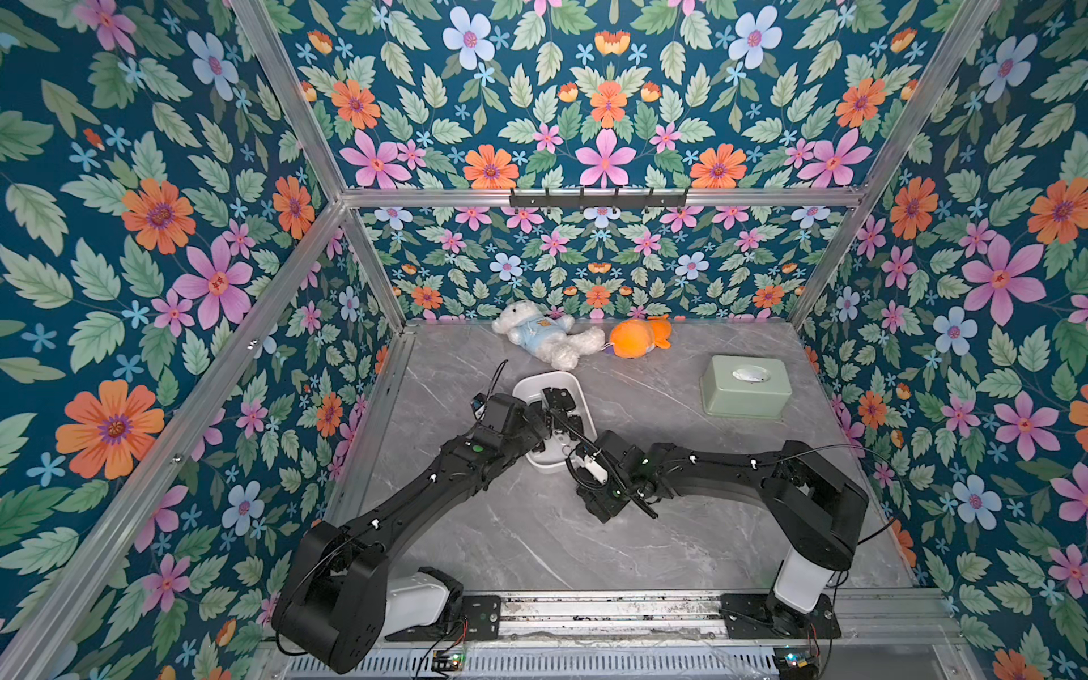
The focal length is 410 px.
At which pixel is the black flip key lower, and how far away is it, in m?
(557, 400), 1.014 m
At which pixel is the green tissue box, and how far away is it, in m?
(758, 387), 0.971 m
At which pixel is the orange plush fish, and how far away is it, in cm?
(630, 338), 109.1 cm
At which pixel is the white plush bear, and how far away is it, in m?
(553, 341), 1.053 m
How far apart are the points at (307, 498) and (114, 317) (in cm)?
49.6
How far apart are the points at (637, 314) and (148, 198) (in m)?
1.029
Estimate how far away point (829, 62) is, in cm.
75.7
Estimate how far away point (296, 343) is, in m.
0.847
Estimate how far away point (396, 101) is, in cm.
80.1
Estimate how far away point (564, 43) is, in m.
0.733
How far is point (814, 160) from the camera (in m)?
0.900
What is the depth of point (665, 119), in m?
0.835
